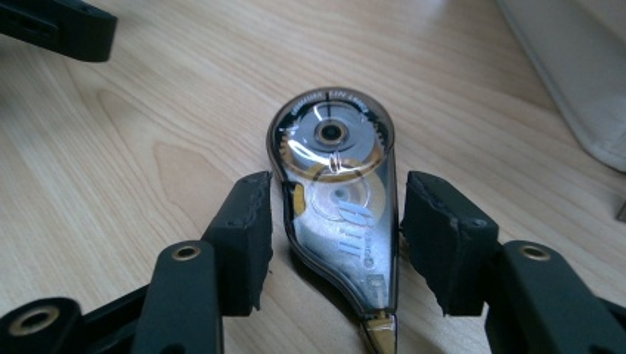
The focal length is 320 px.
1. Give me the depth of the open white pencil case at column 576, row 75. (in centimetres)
12.9 cm, roughly.
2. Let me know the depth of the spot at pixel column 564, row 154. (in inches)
That's 5.0 in.
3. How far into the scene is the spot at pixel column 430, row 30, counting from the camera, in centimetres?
17.9 cm from the camera.
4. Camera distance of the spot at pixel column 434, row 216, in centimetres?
Around 7.5 cm.
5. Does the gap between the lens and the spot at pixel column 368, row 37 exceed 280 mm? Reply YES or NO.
NO
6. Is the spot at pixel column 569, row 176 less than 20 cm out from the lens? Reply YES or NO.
YES
